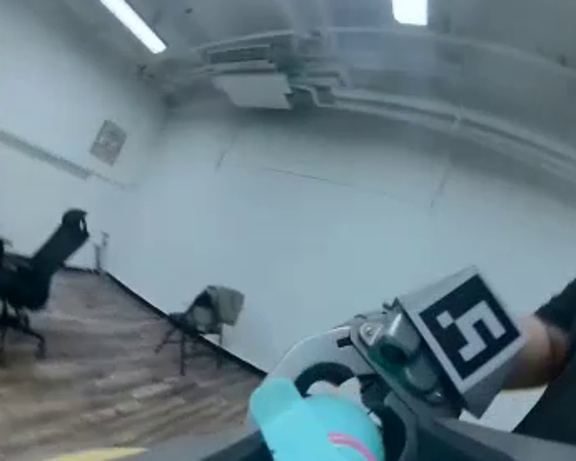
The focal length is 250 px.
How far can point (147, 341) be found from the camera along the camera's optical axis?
2.513 metres

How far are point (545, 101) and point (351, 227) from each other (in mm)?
2446

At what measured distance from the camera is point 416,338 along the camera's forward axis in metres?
0.137

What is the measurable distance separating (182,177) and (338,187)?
2.472 meters

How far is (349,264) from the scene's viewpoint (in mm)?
2451

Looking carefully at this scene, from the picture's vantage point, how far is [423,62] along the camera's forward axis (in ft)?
7.217

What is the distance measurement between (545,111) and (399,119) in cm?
159.2

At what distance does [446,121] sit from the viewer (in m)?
2.062

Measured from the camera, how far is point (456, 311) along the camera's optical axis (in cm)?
13.3

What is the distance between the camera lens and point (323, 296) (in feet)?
8.125

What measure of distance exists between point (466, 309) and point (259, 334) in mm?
2806

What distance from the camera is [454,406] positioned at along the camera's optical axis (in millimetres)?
116

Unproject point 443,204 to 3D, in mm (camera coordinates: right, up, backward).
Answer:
(1503, 318, -2216)

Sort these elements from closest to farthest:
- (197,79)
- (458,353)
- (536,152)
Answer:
(458,353) → (536,152) → (197,79)

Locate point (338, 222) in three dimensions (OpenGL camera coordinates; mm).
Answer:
(518, 88, -2642)

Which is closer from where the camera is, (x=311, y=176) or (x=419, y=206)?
(x=419, y=206)

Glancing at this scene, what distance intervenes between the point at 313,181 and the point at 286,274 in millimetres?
1099

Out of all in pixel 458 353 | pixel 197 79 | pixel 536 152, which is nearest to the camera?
pixel 458 353

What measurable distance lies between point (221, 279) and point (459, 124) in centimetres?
307.7

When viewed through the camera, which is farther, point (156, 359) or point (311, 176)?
point (311, 176)

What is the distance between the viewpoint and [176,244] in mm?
3626

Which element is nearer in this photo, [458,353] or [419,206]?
[458,353]

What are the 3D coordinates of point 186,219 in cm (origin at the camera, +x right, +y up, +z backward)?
(-143.7, 17.9, -366.5)
